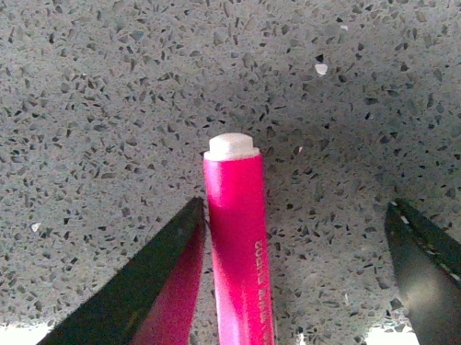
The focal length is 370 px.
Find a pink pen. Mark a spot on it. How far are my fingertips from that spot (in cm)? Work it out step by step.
Where the fingertips would meet: at (287, 211), depth ~ 10.0 cm
Pink pen: at (233, 163), depth ~ 9.5 cm
Forward = object depth - fingertip depth = 9.5 - 10.0 = -0.5 cm
Right of the fingertips ~ -1.5 cm
Down from the fingertips ~ -1.4 cm
Total distance = sqrt(forward**2 + right**2 + down**2) = sqrt((-0.5)**2 + (-1.5)**2 + (-1.4)**2) = 2.1 cm
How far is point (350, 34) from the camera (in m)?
0.101
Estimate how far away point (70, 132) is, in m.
0.112
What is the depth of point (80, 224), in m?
0.113
